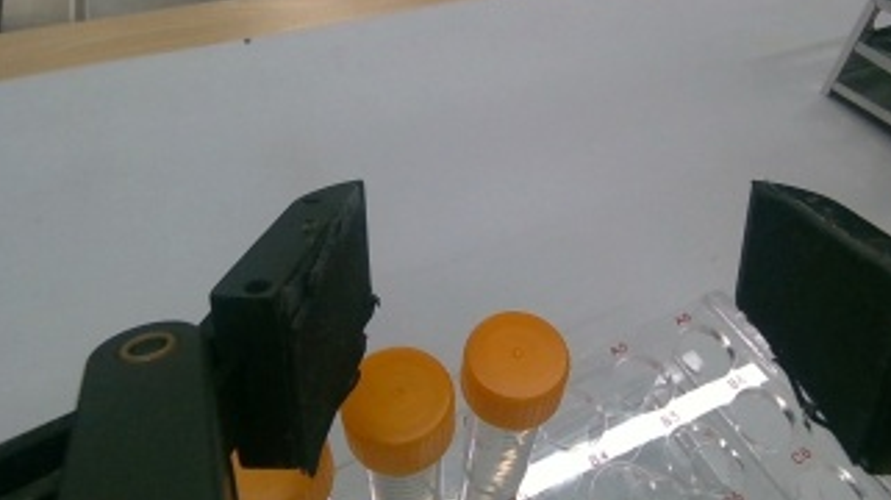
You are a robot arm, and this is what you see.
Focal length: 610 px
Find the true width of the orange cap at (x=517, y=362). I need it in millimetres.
20 millimetres
